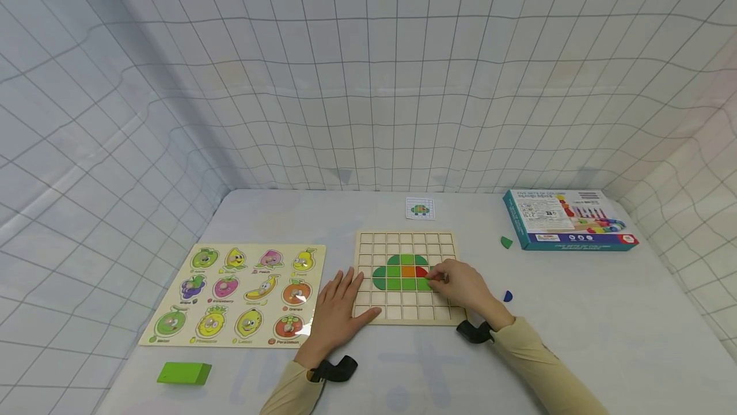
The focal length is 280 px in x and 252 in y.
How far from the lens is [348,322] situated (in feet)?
1.541

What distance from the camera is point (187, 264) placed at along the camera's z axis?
0.572 metres

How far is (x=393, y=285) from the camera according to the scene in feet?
1.774

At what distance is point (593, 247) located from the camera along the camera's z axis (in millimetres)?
576

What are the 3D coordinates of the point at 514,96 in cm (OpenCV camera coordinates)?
(24.4, -22.3, 50.0)

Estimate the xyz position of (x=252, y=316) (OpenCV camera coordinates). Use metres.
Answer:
(-0.233, 0.218, 0.501)

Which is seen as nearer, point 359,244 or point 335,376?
point 335,376

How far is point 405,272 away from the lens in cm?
55.8

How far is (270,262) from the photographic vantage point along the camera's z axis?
0.577 metres

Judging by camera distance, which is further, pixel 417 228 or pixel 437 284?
pixel 417 228

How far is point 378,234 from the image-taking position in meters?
0.627

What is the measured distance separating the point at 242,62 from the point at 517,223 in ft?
2.125

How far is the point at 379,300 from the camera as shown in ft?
1.720

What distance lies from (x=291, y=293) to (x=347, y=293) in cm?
11.3

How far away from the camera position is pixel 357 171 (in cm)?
66.6

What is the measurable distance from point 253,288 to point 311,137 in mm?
357

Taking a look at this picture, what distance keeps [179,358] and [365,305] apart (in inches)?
12.67

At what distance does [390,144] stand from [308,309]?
401 millimetres

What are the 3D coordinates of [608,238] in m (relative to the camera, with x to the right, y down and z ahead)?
(0.475, 0.071, 0.573)

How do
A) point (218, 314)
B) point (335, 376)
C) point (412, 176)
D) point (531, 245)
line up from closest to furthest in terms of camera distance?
1. point (335, 376)
2. point (218, 314)
3. point (531, 245)
4. point (412, 176)

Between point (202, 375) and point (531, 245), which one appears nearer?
point (202, 375)

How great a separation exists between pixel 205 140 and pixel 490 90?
586 millimetres

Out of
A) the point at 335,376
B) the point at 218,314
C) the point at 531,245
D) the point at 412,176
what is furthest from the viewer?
the point at 412,176
